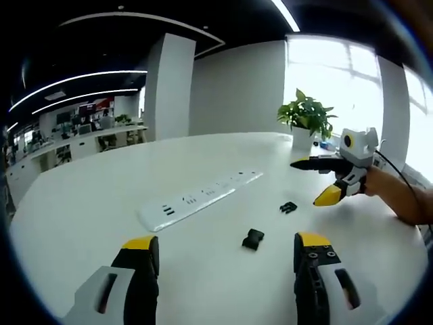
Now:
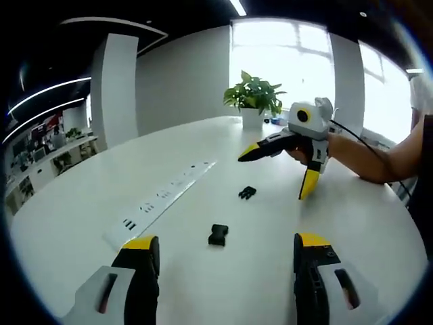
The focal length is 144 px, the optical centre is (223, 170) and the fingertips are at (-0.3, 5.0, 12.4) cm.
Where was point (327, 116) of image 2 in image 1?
[371, 145]
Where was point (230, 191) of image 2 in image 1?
[271, 203]
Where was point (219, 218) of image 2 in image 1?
[257, 225]
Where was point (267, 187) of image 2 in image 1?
[308, 206]
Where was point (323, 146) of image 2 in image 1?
[360, 173]
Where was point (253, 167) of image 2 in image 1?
[297, 186]
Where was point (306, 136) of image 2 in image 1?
[349, 161]
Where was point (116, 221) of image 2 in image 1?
[155, 205]
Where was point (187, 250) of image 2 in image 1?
[218, 247]
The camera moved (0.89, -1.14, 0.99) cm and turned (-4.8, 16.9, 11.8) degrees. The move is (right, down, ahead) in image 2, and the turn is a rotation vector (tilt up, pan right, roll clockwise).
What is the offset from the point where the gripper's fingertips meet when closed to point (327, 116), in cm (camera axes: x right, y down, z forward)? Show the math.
Match in image 1: (371, 145)
Lens distortion: too large to triangulate
Depth by eye: about 20.2 cm
Right of the camera: about 19.6 cm
Down from the camera: about -10.0 cm
From the fingertips = (right, down, depth) - fingertips = (19.6, -10.0, 20.2) - (-0.3, 5.0, 12.4) = (19.9, -15.0, 7.8) cm
Would the fingertips close on that exact spot? no
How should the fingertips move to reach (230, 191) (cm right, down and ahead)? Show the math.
Match in image 1: (271, 203)
Lens distortion: small
Without the rotation = (271, 203) rotated by (4.8, -16.9, -11.8) degrees = (231, 184)
Shift in y = 184 - 191 = -7 px, too small to triangulate
Depth by eye: about 25.1 cm
Right of the camera = (x - centre x) * depth / focal length = (230 - 223) * 25.1 / 144 = 1.2 cm
Down from the camera = (y - centre y) * depth / focal length = (191 - 170) * 25.1 / 144 = 3.7 cm
From the fingertips = (right, down, depth) - fingertips = (1.2, 3.7, 25.1) - (-0.3, 5.0, 12.4) = (1.5, -1.3, 12.7) cm
Would the fingertips close on that exact spot? no
